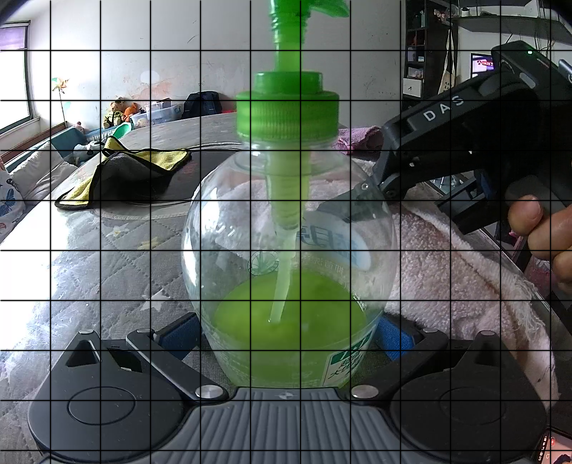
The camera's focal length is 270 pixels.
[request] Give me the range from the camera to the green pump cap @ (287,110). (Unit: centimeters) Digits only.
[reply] 6.4
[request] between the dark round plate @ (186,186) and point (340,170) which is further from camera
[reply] dark round plate @ (186,186)
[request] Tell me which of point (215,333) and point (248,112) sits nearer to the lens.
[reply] point (248,112)
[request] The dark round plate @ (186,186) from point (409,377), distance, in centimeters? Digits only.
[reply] 34.1
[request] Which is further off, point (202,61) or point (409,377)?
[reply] point (202,61)
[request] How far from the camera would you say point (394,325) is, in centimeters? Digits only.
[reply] 11.0
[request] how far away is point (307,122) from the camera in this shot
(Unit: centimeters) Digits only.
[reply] 6.7
